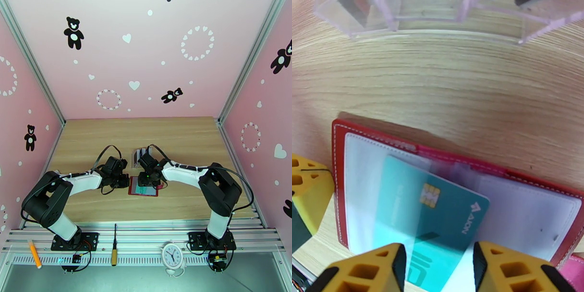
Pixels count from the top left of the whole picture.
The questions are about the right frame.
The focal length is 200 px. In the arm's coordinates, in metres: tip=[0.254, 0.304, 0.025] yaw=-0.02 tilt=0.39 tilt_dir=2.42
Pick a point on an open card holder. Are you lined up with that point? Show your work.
Open card holder: at (382, 136)
Going straight down, the gripper lands at: (444, 243)
Error right in the image ≈ -0.035 m
Error up in the image ≈ 0.052 m
Image right, in the arm's axes = (cos(yaw), sin(yaw)) = (cos(-0.02), sin(-0.02)) = (1.000, -0.020)
Image up, in the arm's axes = (-sin(yaw), cos(yaw)) = (0.020, 1.000)
Move = error right × image right + error up × image up = -0.035 × (1.000, -0.020) + 0.052 × (0.020, 1.000) = (-0.034, 0.053) m
Target = tip + move = (0.254, 0.304) + (-0.034, 0.053) = (0.220, 0.357) m
Distance to move = √((-0.034)² + 0.053²) = 0.063 m
Lined up (within 0.02 m)? 0.063 ≥ 0.02, so no
